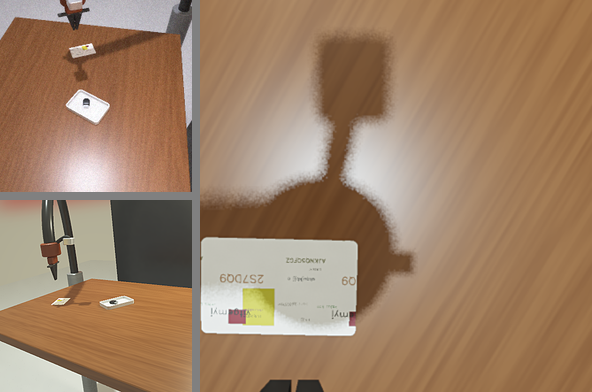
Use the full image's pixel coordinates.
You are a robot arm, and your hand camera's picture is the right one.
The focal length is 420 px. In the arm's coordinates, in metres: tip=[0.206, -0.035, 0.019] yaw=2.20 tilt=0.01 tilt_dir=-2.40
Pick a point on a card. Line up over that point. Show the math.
Card: pixel (279, 286)
Going straight down, the gripper lands at: (314, 286)
Error right in the picture ≈ -0.020 m
Error up in the picture ≈ 0.000 m
Picture right, in the arm's axes = (cos(yaw), sin(yaw)) = (cos(2.20), sin(2.20)) = (-0.589, 0.808)
Picture up, in the arm's axes = (-sin(yaw), cos(yaw)) = (-0.808, -0.589)
Move = error right × picture right + error up × picture up = -0.020 × (-0.589, 0.808) + 0.000 × (-0.808, -0.589) = (0.012, -0.016) m
New position = tip + move = (0.206, -0.035) + (0.012, -0.016) = (0.218, -0.051) m
Length of the move = √(0.012² + (-0.016)²) = 0.02000 m
Lined up to begin with (within 0.02 m)? 0.02000 ≥ 0.02, so no
